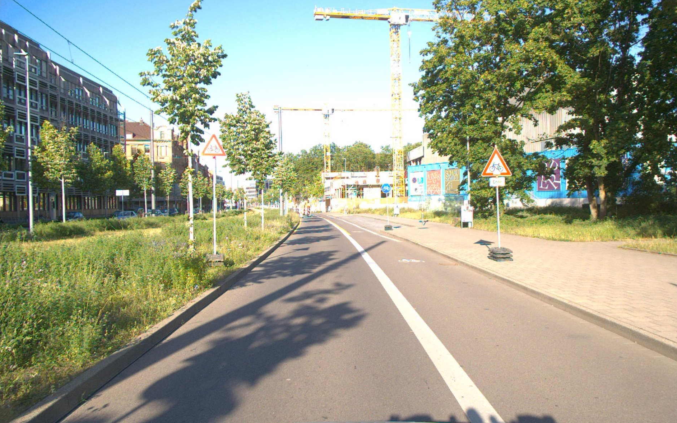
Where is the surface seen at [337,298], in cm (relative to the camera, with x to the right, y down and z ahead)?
(-2, 140, 977)

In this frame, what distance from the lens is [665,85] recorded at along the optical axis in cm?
2698

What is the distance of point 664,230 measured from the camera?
69.1 ft

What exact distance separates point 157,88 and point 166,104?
16.0 inches

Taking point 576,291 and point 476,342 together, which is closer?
point 476,342

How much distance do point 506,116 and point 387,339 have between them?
32.0 metres

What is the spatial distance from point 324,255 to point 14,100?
6284 cm

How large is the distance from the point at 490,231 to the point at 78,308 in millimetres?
25157

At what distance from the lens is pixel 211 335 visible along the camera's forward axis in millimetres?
6805

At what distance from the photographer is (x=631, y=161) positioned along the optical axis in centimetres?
2974

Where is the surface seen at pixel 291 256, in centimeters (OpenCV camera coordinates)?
(-141, 130, 1764)

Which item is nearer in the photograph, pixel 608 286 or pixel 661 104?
pixel 608 286

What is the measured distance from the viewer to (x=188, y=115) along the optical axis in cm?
1425

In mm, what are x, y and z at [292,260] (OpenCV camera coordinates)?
(-1280, 1317, 16372)

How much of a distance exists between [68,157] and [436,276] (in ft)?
84.9

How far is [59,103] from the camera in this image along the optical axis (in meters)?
74.5

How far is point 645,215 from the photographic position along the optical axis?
24437 mm

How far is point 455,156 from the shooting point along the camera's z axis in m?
34.2

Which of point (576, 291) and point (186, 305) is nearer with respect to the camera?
point (186, 305)

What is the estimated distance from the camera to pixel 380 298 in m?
9.74

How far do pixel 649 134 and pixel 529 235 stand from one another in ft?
32.4

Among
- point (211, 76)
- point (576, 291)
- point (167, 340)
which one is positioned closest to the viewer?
point (167, 340)

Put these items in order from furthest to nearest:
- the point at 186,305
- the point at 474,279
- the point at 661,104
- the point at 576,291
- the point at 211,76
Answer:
the point at 661,104 → the point at 211,76 → the point at 474,279 → the point at 576,291 → the point at 186,305
